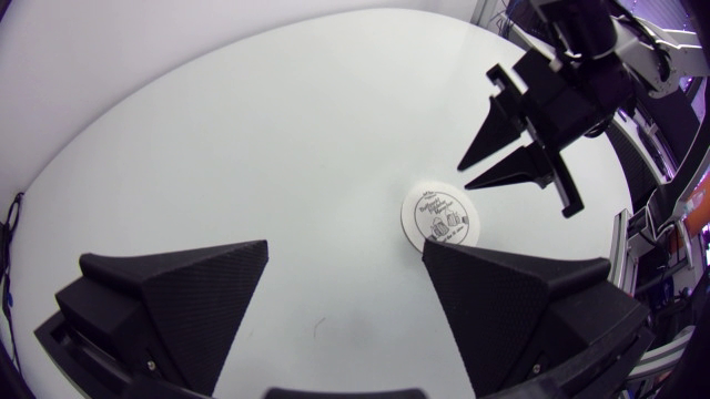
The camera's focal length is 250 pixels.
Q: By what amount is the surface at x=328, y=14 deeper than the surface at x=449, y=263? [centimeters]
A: 50.6
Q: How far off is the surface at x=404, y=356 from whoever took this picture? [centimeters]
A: 18.6
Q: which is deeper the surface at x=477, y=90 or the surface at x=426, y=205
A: surface at x=477, y=90
